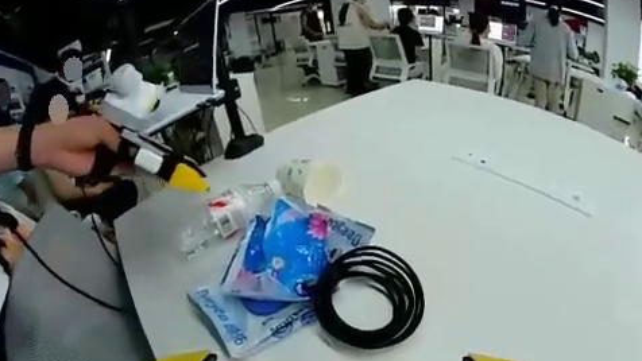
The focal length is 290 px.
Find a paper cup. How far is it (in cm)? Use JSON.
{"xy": [313, 181], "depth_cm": 40.6}
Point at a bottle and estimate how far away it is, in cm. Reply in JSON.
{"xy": [227, 214], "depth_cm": 36.8}
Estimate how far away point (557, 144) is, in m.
0.533
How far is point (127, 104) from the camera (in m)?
0.254
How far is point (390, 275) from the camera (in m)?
0.297
